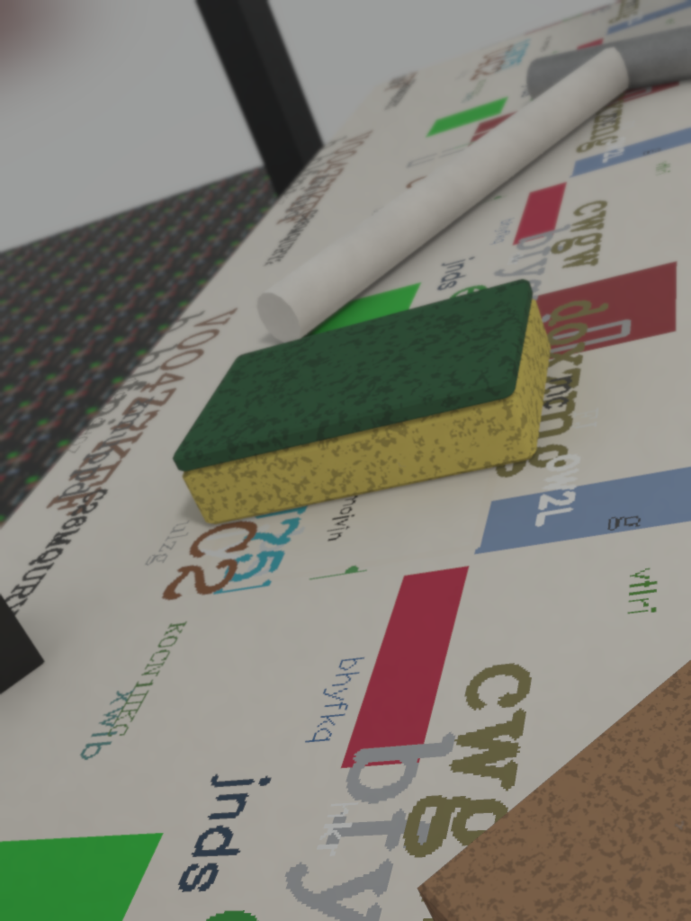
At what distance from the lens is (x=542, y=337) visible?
1.172ft

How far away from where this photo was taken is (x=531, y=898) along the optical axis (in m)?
0.136

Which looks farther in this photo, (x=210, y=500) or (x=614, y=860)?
(x=210, y=500)

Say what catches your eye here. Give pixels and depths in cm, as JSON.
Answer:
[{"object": "sponge", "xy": [372, 406], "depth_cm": 31.8}]

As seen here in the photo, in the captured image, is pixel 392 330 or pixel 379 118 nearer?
pixel 392 330

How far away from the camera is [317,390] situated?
344mm

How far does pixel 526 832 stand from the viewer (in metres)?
0.145

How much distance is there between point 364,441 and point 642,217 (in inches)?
7.50

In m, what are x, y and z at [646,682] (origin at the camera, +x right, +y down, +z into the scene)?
(0.062, 0.045, 0.224)

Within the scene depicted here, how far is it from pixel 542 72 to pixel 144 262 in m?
3.810

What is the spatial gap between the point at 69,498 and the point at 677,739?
30.9 cm

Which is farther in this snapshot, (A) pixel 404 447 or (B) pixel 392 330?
(B) pixel 392 330

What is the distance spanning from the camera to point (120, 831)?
0.245 meters

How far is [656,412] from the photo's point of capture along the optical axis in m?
0.312

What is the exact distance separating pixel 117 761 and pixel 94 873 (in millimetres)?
35

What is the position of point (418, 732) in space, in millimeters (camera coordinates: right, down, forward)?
(16, 59, 237)

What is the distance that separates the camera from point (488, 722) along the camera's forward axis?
0.231 metres

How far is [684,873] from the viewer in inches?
5.15
